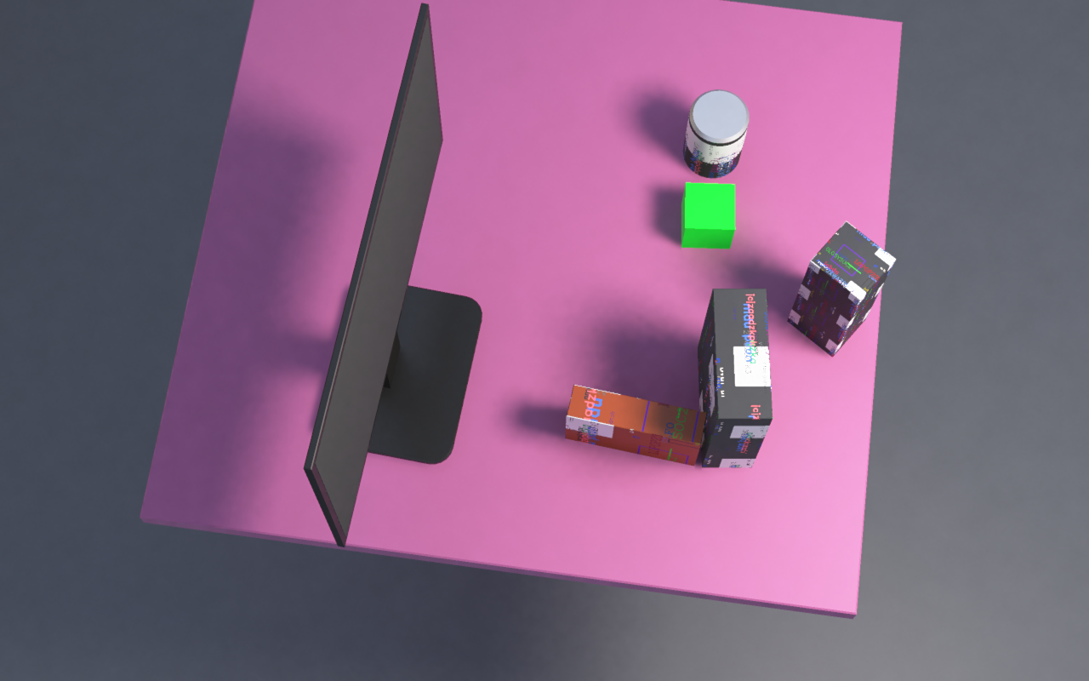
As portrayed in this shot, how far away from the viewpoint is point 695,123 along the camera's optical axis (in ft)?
7.160

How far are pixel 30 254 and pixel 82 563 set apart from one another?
56.6 centimetres

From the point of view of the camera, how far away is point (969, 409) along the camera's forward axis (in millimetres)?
3015

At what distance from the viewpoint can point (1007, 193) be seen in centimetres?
315.3

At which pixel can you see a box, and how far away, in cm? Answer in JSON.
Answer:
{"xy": [635, 425], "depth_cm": 206.8}

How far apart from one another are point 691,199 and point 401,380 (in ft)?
1.387

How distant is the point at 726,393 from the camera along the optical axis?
77.51 inches

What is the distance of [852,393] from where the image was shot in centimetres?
218.0

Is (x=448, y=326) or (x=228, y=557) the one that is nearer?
(x=448, y=326)

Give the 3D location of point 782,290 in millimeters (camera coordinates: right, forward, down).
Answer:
(299, 2226, -62)

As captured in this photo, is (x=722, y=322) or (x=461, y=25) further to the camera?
(x=461, y=25)

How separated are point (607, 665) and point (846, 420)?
858 millimetres

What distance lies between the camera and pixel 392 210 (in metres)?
1.866

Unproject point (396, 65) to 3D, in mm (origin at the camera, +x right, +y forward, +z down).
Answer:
(-194, 2331, -361)

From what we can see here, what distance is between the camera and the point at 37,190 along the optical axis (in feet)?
10.311

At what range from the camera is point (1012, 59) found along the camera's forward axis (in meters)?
3.245

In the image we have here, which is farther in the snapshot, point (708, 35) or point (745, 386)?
point (708, 35)

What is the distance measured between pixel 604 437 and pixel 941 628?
102.4 cm
